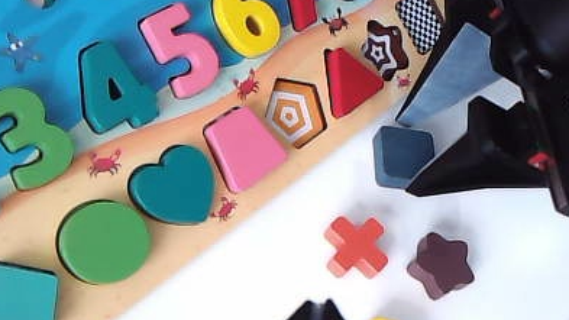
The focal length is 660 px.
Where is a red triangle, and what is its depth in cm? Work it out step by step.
Position in the image: (352, 83)
Endpoints: (324, 53), (361, 101)
Size in pixels = sqrt((361 - 324)^2 + (101 - 53)^2) = 61 px
True size ≈ 3.0 cm
Depth = focal length * true size / size in pixels = 660 * 3.0 / 61 = 32.5 cm
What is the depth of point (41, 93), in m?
0.252
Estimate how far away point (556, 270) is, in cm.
36.8
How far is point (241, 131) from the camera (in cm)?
29.3
